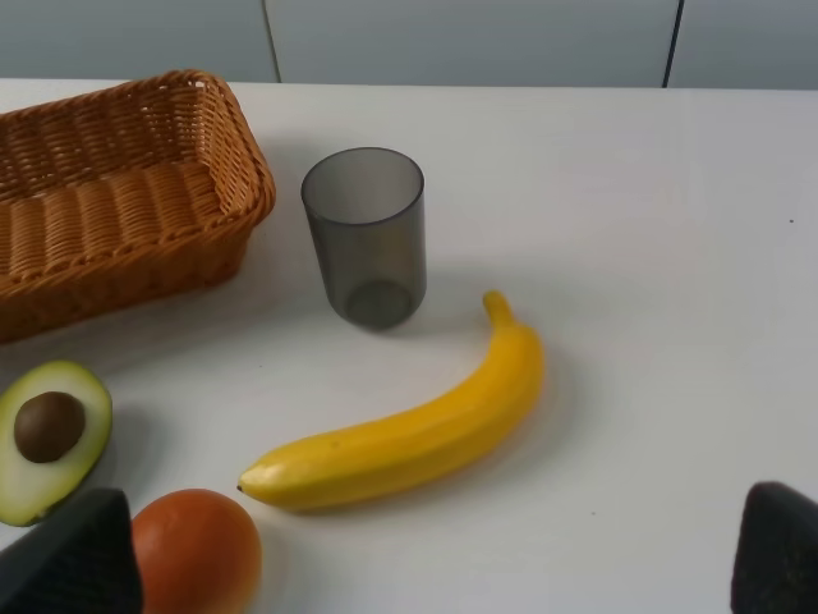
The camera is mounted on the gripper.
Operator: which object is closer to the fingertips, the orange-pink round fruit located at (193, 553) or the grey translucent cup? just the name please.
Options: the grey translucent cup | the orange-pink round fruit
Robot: the orange-pink round fruit
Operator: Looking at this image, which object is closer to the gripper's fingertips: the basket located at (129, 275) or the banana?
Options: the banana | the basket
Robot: the banana
